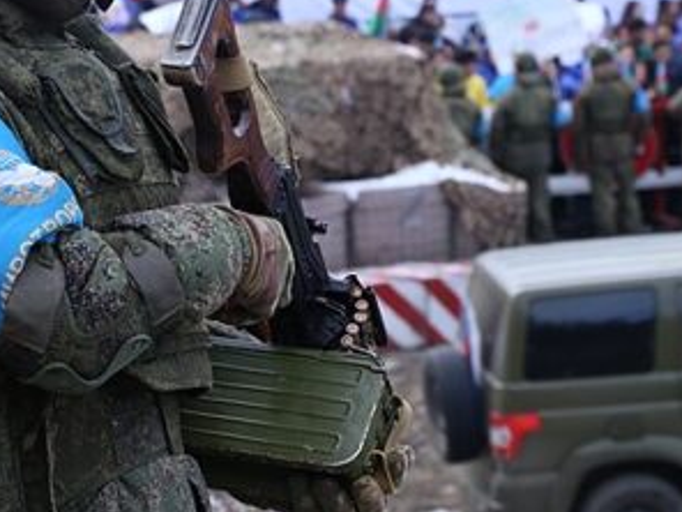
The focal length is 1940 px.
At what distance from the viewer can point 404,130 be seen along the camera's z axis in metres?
13.2

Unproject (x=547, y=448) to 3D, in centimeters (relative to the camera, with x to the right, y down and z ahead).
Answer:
(91, 85, 860)

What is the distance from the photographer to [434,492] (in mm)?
9960

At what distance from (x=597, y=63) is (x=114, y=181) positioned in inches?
494

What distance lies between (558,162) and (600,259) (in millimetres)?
6919

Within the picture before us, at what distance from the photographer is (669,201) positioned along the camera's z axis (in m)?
16.3

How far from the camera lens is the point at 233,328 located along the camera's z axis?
3.15 m

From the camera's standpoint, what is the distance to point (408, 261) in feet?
42.2

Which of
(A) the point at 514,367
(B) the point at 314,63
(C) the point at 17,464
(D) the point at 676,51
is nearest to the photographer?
(C) the point at 17,464

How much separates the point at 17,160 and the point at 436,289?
9.44 meters

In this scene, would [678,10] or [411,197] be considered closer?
[411,197]

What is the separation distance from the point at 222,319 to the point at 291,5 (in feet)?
49.1

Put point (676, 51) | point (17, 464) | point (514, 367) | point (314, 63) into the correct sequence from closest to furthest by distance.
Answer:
point (17, 464)
point (514, 367)
point (314, 63)
point (676, 51)

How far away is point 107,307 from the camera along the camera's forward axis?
251cm

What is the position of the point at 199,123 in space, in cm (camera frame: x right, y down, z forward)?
(-20, -19, 280)

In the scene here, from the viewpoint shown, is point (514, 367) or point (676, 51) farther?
point (676, 51)

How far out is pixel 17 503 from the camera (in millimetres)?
2657

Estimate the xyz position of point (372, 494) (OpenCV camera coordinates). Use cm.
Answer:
(5, 35, 288)

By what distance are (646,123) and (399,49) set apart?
2864 millimetres

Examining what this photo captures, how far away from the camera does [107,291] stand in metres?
2.51

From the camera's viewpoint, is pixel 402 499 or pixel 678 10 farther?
pixel 678 10

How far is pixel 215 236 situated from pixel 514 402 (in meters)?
6.04

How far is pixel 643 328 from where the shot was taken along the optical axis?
28.3 ft
